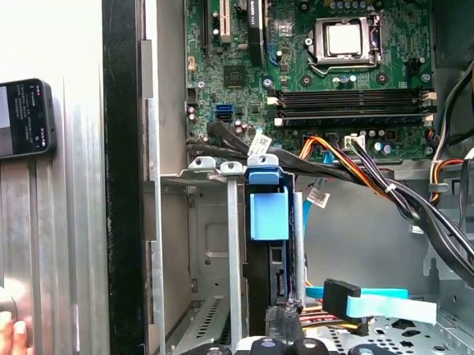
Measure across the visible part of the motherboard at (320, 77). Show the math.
Actual size ≈ 24.2 cm
Edges: (187, 77), (431, 77)
Size in pixels = 431 − 187 = 244 px
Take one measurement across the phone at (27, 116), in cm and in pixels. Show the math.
Actual size ≈ 7.9 cm
Edges: (27, 79), (27, 156)
Size in pixels = 156 − 79 = 77 px
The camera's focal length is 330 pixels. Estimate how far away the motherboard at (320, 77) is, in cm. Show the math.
Depth = focal length × actual size ÷ size in pixels = 330 × 24.2 ÷ 244 = 32.7 cm
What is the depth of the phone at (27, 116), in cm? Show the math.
Depth = focal length × actual size ÷ size in pixels = 330 × 7.9 ÷ 77 = 33.9 cm
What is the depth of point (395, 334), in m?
0.27
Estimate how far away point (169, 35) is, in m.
0.28
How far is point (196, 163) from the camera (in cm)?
18.4
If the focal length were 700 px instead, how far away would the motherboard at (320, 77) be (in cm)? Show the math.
Depth = focal length × actual size ÷ size in pixels = 700 × 24.2 ÷ 244 = 69.4 cm
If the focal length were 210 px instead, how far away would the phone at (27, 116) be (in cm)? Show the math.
Depth = focal length × actual size ÷ size in pixels = 210 × 7.9 ÷ 77 = 21.5 cm
